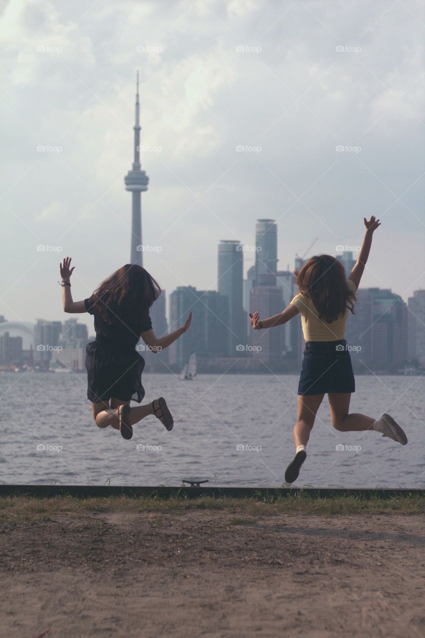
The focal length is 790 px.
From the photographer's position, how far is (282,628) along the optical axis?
5574 millimetres

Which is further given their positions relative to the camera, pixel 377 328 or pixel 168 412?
pixel 377 328

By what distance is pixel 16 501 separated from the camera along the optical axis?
1005cm

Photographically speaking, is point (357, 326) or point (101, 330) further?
point (357, 326)

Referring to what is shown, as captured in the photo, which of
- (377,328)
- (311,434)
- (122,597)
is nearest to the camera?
(122,597)

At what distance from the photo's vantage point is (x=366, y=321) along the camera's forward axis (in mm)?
32469

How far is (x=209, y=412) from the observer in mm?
68875

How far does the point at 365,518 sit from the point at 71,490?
3.87 m

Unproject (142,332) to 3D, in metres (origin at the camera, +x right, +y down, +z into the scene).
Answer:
(-0.72, 0.14, 8.16)

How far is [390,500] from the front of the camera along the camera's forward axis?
33.1 ft

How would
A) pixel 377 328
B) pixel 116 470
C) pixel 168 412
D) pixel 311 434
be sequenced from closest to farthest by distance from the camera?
pixel 168 412 < pixel 116 470 < pixel 311 434 < pixel 377 328

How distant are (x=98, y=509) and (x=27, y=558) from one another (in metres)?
2.33

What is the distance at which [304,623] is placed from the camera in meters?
5.66

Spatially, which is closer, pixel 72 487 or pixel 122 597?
pixel 122 597

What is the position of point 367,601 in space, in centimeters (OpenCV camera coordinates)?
(120, 219, 609)

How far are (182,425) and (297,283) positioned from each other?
4682 cm

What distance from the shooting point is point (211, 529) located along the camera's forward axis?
27.6ft

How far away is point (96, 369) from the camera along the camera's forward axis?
8250mm

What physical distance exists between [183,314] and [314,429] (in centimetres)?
4151

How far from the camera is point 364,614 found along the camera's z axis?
5.83m

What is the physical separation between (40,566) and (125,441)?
1333 inches

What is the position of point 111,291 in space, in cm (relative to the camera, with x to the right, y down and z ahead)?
(-106, -28, 822)

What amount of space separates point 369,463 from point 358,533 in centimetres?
2271
